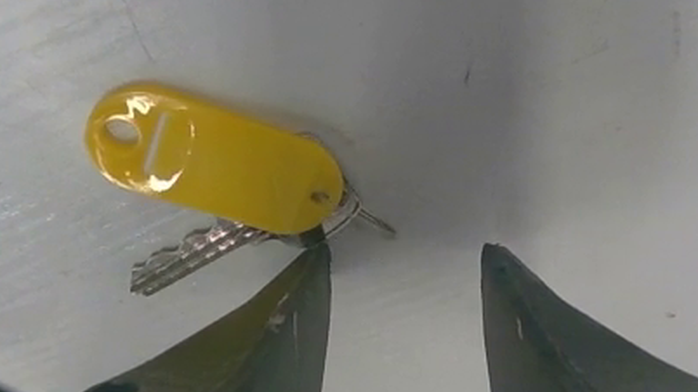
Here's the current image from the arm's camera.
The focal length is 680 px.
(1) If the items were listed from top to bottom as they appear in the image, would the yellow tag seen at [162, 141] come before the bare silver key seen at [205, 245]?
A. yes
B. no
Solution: A
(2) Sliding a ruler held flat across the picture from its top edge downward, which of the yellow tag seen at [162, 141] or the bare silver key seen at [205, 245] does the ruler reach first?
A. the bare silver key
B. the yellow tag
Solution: B
